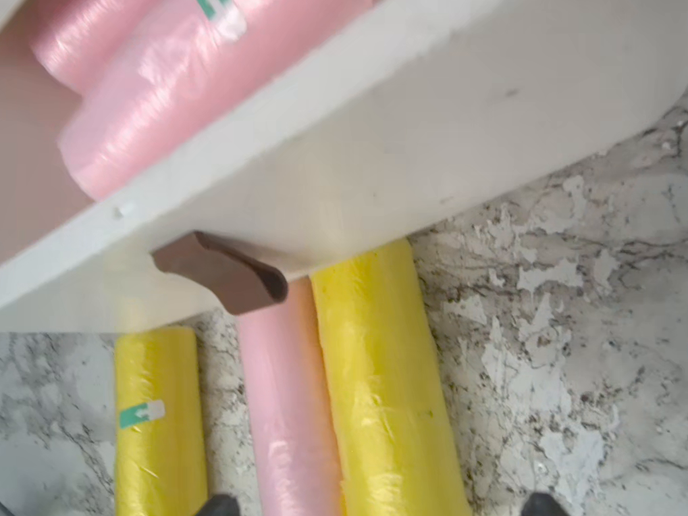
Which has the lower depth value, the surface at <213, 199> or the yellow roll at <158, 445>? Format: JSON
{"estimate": "surface at <213, 199>"}

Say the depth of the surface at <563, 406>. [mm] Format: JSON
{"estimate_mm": 187}

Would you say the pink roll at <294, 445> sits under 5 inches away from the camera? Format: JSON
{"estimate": false}

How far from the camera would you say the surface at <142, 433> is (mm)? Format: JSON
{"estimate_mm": 275}

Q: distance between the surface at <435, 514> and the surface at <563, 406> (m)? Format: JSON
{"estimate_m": 0.068}

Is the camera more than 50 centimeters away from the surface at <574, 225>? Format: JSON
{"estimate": false}

